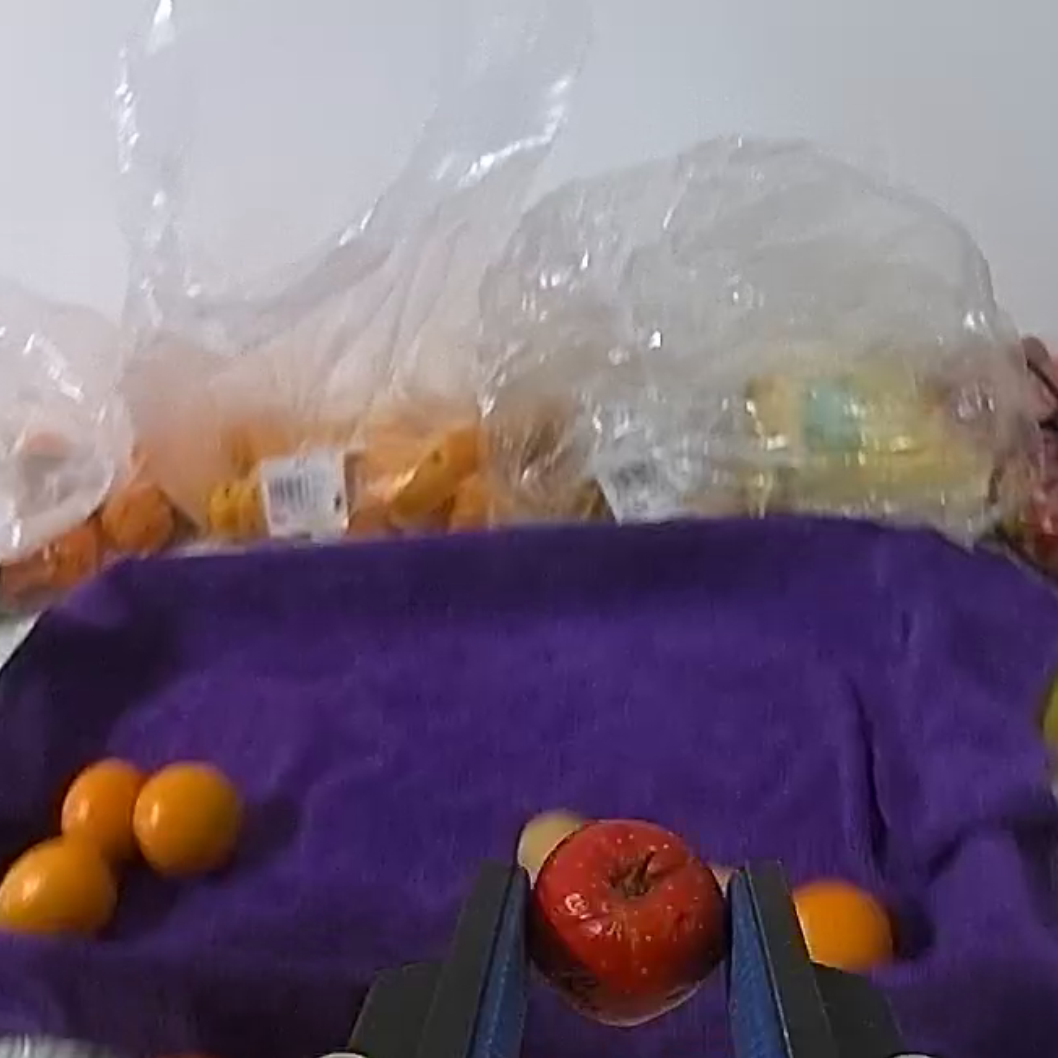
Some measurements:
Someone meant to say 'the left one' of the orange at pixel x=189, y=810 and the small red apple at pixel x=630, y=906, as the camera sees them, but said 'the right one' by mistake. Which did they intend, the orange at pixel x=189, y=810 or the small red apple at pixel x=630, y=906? The orange
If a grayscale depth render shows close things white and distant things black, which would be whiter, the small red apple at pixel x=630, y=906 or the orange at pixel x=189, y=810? The small red apple
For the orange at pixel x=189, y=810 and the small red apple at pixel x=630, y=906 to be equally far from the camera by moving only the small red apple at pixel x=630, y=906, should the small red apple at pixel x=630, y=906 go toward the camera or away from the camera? Away from the camera
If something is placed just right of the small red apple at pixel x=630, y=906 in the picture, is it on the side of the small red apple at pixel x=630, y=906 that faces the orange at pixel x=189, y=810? No
